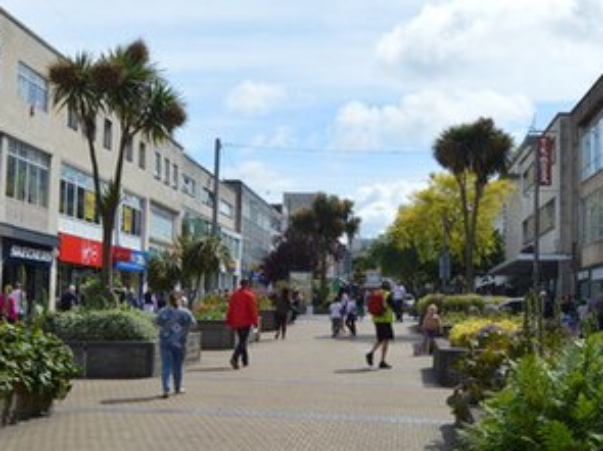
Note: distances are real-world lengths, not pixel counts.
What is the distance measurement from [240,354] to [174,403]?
7.01 metres

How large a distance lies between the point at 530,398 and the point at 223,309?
2433 cm

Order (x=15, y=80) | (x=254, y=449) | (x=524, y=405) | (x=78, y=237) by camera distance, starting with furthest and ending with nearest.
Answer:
1. (x=78, y=237)
2. (x=15, y=80)
3. (x=254, y=449)
4. (x=524, y=405)

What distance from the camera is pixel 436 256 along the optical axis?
73.8 m

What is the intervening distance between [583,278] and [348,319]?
1683 centimetres

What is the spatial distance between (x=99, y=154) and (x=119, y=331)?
33.3 metres

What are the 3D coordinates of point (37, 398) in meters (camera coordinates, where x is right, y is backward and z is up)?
(-2.99, -11.50, -1.98)

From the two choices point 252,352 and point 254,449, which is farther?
point 252,352

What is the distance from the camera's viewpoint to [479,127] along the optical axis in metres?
50.0

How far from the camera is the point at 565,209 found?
50.8 m

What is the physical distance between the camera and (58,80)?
23055 mm

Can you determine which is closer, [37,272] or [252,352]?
[252,352]

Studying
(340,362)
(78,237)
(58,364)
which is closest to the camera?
(58,364)

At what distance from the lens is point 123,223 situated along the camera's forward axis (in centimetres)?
5286

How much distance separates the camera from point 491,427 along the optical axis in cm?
620

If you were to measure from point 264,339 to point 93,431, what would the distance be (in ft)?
73.4

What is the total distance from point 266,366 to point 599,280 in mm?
26232

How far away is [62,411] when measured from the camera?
12.4 m

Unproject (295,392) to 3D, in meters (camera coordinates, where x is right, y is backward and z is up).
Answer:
(-0.09, -15.21, -2.57)

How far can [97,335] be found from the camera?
17.5 metres

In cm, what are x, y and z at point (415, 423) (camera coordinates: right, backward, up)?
(137, -1175, -237)

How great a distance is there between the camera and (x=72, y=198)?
45750 millimetres

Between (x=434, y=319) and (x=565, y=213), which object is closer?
(x=434, y=319)
